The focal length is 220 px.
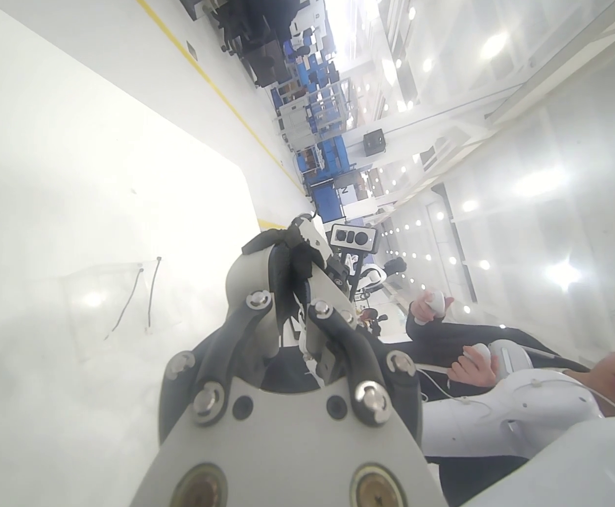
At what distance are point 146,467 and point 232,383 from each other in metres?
0.318

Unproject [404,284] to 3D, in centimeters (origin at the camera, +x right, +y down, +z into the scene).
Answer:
(287.9, 92.0, 673.2)

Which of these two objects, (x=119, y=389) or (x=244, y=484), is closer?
(x=244, y=484)

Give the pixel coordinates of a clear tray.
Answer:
[97, 334]

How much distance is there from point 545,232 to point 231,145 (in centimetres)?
596.9

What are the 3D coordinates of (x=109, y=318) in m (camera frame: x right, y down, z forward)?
(-0.236, 0.077, 0.247)

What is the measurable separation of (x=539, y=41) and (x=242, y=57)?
5.066m

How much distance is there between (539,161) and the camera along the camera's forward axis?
14.753 ft

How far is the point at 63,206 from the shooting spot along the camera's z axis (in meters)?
0.230

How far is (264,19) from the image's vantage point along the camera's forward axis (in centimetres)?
271.5

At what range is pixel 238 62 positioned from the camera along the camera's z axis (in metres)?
3.251

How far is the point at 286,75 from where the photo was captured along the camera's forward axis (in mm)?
3887

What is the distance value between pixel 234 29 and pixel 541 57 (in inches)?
204.19

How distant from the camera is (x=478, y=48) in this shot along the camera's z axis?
15.149 ft

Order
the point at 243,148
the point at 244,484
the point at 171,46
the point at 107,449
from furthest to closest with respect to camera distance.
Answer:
the point at 243,148
the point at 171,46
the point at 107,449
the point at 244,484

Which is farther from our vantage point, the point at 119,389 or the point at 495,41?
the point at 495,41

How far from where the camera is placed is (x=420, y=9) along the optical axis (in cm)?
502.6

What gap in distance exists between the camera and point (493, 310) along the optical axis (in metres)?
5.749
